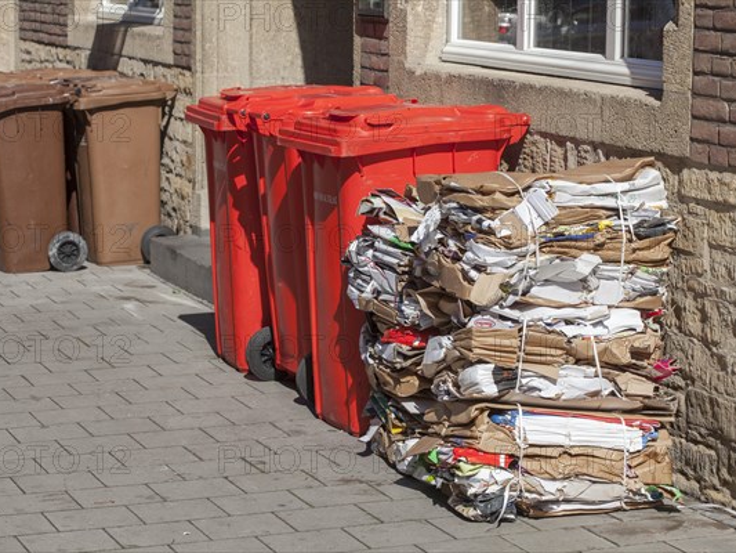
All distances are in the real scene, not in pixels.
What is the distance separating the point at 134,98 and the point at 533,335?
19.3 feet

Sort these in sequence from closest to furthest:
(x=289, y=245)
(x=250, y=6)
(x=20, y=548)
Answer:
(x=20, y=548) < (x=289, y=245) < (x=250, y=6)

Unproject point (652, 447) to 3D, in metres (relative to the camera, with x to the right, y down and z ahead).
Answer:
(1.08, 0.65, 5.87)

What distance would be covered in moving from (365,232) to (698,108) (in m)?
1.51

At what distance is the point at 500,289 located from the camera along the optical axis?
572cm

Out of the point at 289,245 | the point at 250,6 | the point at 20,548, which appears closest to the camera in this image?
the point at 20,548

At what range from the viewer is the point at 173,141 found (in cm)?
1152

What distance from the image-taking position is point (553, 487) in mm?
5780

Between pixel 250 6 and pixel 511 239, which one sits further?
pixel 250 6

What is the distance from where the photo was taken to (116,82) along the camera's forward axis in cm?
1118

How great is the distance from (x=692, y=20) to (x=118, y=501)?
9.67 ft

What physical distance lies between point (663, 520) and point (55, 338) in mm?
4426

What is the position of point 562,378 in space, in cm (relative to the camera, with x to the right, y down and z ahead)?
(73, 38, 583)

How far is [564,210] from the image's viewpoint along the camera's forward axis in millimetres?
5851

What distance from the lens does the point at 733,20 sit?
5.81 meters

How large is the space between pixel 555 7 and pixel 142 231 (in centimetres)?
473

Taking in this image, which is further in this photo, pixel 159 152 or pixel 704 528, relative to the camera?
pixel 159 152

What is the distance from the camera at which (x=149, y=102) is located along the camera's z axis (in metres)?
11.1

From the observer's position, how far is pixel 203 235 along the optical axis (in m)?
11.2

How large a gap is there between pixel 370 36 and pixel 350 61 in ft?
9.22

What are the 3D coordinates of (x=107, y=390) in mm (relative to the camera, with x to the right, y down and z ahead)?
(-1335, 583, 7898)

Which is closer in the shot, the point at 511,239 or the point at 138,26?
the point at 511,239

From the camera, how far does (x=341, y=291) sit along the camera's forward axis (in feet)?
23.0
